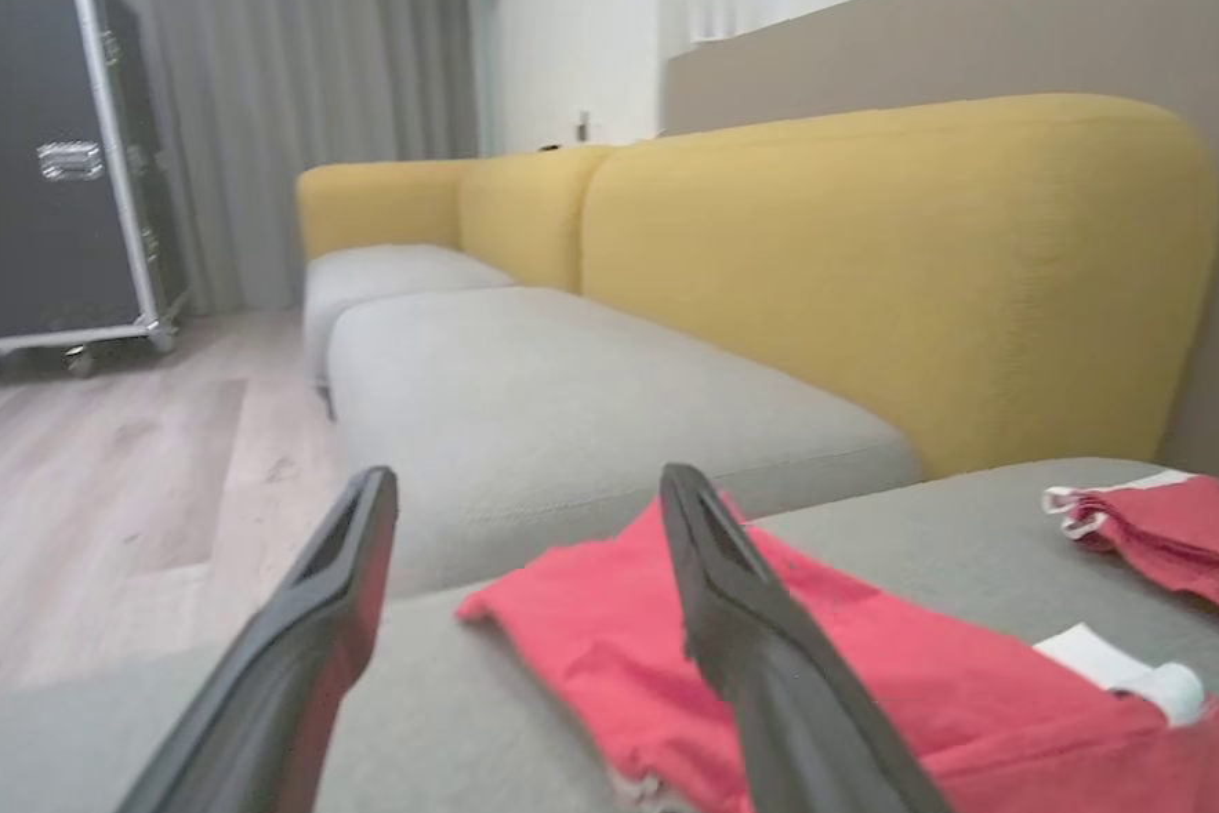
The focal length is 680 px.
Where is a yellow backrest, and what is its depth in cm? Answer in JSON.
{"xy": [944, 256], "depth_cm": 71.3}
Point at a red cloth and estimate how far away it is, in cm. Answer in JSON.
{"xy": [1116, 805], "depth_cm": 19.7}
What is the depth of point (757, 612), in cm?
7.7
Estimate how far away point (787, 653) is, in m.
0.072
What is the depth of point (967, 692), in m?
0.226
